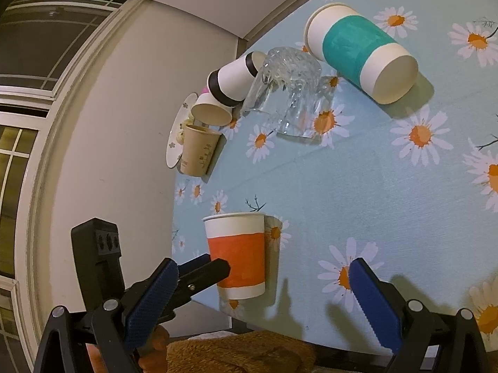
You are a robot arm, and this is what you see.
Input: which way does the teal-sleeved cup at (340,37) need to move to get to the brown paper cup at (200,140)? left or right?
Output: left
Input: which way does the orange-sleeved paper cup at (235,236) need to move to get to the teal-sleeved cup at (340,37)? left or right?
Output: right
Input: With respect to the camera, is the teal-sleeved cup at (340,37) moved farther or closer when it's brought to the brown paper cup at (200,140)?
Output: farther
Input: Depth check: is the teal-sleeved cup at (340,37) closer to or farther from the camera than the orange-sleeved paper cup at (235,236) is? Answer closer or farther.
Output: closer
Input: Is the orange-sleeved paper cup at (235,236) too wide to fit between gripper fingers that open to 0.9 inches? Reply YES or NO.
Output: YES
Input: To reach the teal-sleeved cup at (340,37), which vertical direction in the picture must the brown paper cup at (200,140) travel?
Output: up
